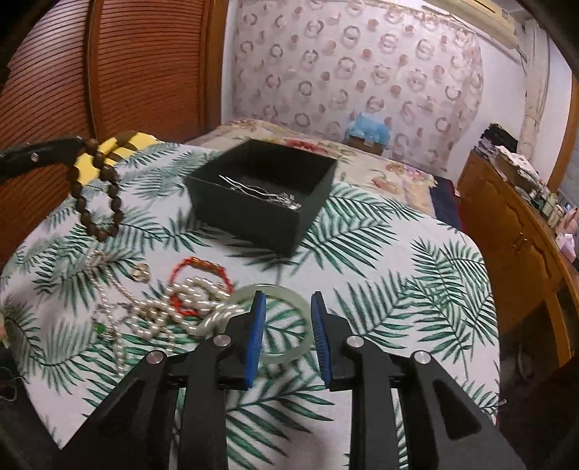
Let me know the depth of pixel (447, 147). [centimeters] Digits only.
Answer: 147
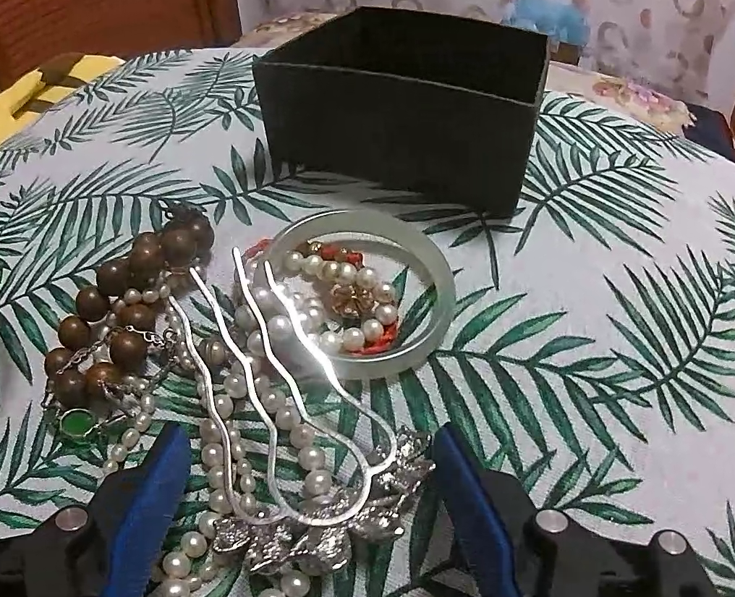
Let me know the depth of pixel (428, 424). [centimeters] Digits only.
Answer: 13
